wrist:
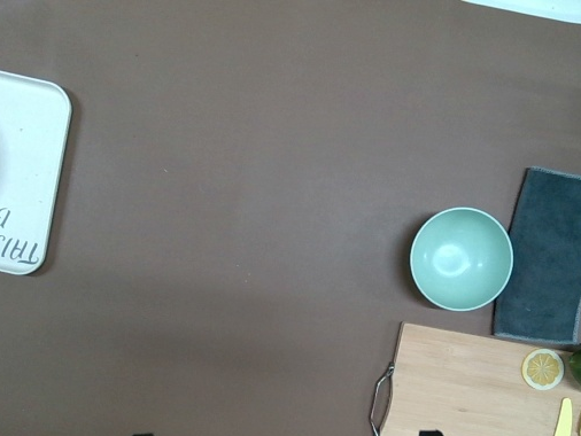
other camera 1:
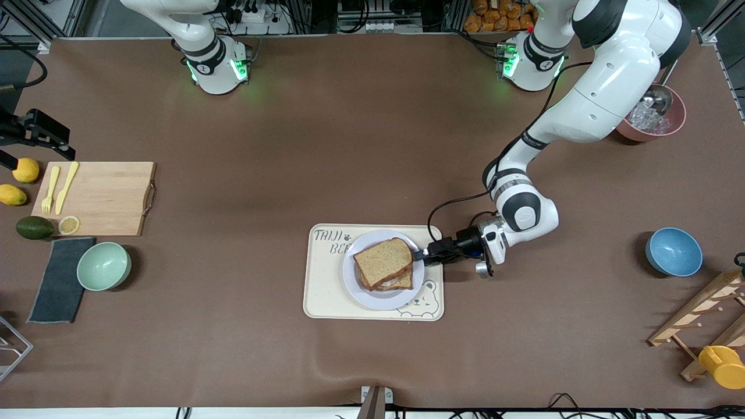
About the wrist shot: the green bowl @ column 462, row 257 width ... 13.4 cm
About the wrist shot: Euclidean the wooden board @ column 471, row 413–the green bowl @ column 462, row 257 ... 22.0 cm
